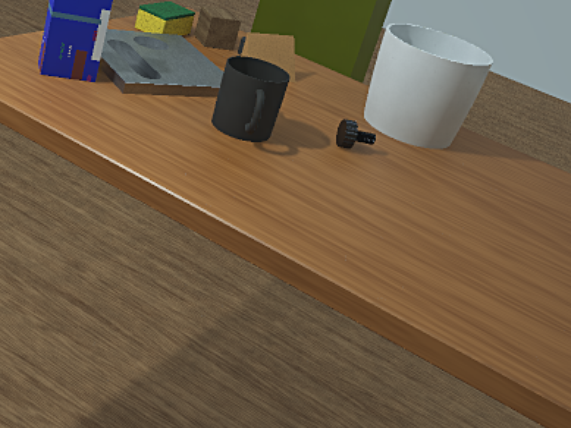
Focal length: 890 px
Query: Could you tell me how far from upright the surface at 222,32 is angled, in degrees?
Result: 0°
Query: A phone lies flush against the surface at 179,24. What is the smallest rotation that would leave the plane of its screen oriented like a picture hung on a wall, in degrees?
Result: 1°
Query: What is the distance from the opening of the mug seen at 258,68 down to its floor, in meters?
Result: 0.079m
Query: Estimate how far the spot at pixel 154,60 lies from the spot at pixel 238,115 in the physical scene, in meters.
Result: 0.209m
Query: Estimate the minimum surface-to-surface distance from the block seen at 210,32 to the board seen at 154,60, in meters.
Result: 0.048m
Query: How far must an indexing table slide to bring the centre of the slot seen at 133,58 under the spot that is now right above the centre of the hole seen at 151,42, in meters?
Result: 0.093m
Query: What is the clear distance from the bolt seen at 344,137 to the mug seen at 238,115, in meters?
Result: 0.096m
